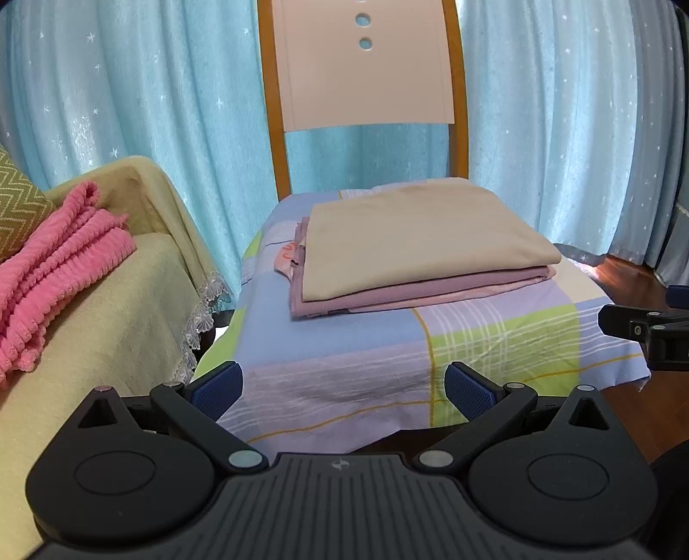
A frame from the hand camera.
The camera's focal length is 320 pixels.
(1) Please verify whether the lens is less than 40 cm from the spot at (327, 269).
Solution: yes
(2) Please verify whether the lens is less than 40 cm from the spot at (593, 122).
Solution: no
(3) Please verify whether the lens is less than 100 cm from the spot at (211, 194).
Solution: yes
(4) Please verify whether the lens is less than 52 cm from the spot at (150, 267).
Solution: yes
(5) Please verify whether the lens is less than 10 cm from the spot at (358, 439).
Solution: no
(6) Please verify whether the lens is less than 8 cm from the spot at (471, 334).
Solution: no
